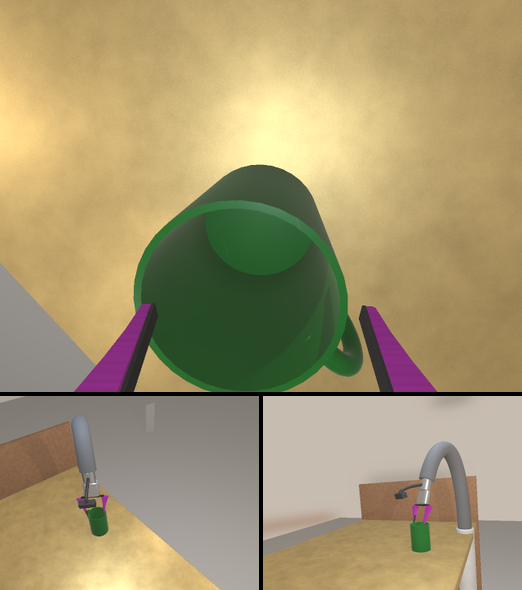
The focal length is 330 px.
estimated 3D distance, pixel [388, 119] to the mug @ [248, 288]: 142 mm
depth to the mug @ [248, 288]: 216 mm
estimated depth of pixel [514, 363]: 241 mm
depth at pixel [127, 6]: 209 mm
